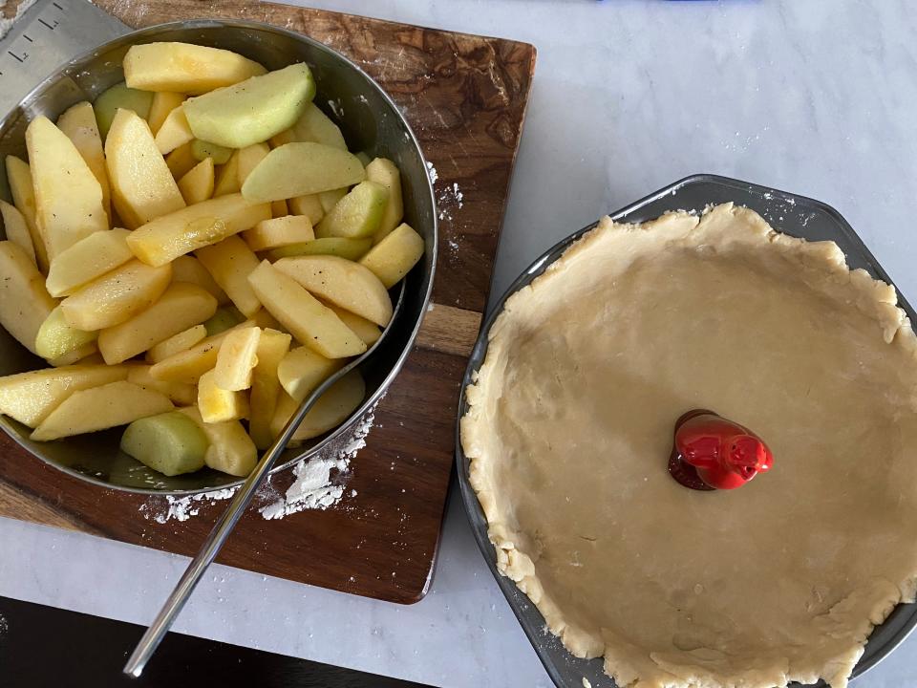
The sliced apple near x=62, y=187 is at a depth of 22.3 in.
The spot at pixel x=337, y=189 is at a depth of 23.2 in.
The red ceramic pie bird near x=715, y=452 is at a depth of 21.4 in.
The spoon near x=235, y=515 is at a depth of 20.8 in.
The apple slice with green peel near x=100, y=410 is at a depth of 22.2 in.
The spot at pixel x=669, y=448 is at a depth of 23.7 in.
